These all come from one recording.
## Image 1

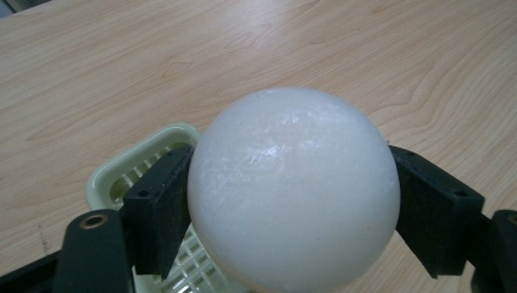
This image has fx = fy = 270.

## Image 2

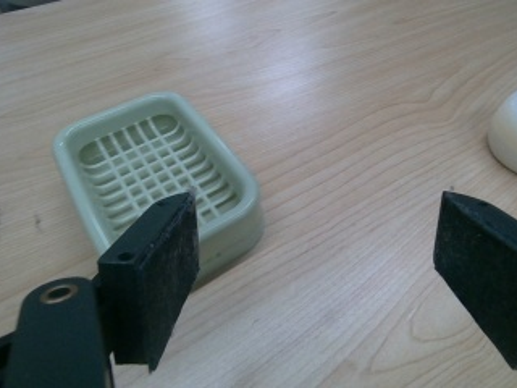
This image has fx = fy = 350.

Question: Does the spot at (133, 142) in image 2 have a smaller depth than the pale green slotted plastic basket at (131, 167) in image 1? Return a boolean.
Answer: false

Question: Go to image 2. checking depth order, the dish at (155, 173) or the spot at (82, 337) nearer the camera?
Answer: spot at (82, 337)

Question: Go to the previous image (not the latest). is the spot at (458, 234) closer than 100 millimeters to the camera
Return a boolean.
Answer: true

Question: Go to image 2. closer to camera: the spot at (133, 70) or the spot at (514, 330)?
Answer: spot at (514, 330)

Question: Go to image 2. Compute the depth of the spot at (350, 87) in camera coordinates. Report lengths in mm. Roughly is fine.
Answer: 287

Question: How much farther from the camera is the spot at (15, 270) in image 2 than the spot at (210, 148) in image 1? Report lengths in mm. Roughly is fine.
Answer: 122

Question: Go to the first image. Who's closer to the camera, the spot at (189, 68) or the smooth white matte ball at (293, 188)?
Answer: smooth white matte ball at (293, 188)

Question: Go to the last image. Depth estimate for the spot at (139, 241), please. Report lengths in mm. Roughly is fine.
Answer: 75

